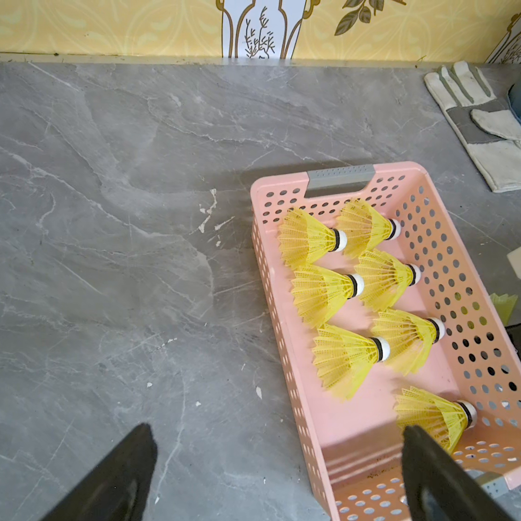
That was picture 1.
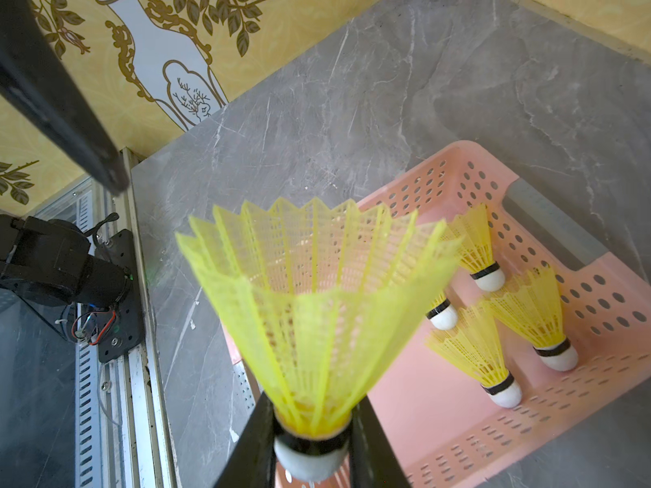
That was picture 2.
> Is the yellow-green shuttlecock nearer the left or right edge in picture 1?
Right.
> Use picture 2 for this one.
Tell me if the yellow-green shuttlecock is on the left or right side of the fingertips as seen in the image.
Right.
